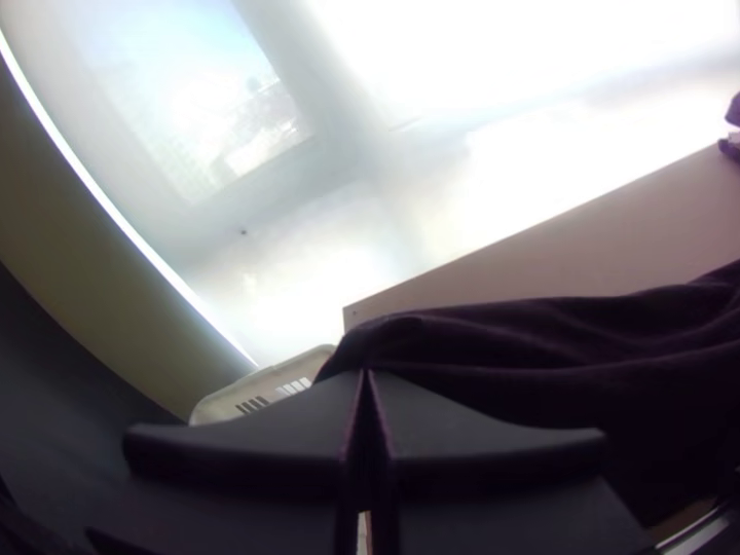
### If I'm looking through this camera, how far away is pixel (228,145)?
0.625 m

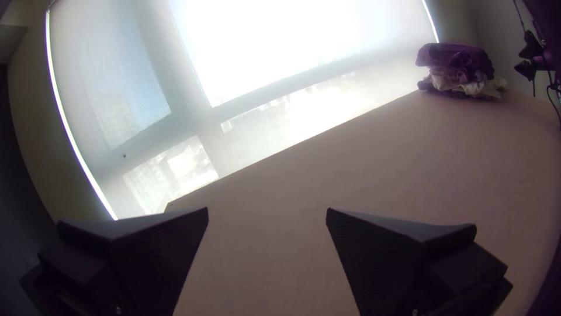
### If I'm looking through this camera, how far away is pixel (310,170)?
0.378 m

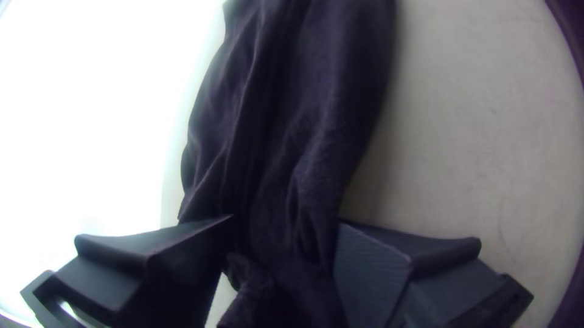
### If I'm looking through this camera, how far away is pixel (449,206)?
0.061 m

